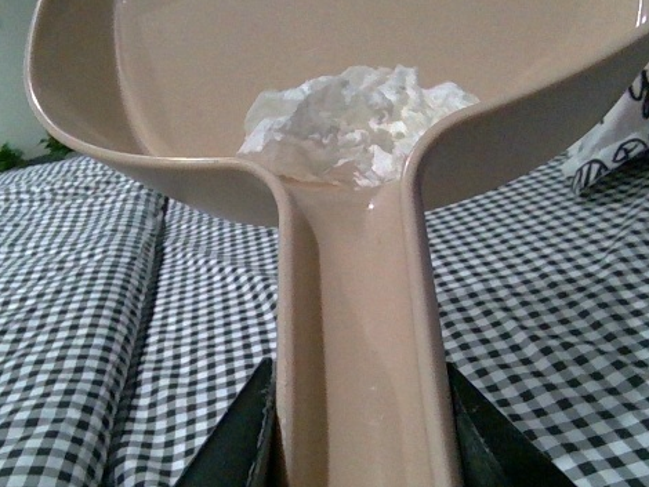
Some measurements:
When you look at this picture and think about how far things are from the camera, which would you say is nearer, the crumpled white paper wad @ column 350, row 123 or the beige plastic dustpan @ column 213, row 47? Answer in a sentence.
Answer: The crumpled white paper wad is closest.
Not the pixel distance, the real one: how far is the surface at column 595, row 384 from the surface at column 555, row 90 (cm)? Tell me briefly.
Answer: Somewhere around 43.5 cm.
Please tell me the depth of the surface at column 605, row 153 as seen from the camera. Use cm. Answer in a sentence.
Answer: That's 76.0 cm.
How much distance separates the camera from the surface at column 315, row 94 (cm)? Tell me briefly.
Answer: About 17.5 cm from the camera.
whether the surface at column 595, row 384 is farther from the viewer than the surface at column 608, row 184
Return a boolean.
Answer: False
